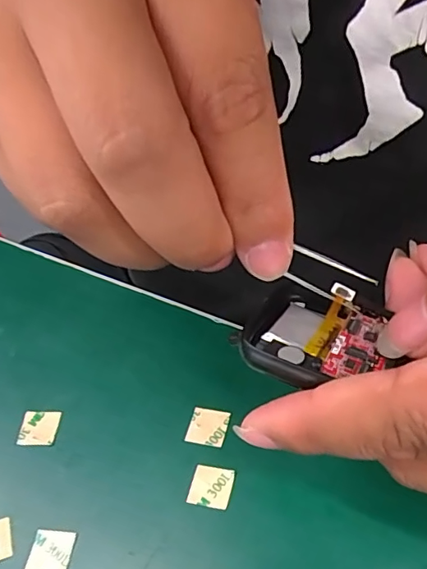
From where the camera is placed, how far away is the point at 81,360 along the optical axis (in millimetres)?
240

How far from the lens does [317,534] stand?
0.570ft

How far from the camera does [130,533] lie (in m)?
0.185

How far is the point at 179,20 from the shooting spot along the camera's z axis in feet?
0.395

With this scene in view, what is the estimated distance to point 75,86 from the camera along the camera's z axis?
4.42 inches

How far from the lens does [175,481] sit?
0.640 feet

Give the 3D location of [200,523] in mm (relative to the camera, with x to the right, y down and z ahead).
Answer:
(-4, 89, 183)

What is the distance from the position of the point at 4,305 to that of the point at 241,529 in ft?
0.528

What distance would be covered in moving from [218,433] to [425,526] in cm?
8.6

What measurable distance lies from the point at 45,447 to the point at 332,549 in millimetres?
120

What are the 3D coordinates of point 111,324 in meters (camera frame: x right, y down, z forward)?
(-0.046, 0.022, 0.250)

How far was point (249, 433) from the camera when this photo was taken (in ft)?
0.422

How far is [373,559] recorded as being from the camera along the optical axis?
165 mm

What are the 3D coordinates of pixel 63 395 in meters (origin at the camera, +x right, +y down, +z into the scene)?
(-0.063, 0.050, 0.228)

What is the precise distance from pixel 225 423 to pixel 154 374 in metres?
0.040

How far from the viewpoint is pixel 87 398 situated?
22.5 cm

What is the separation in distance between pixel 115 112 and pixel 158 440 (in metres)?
0.137
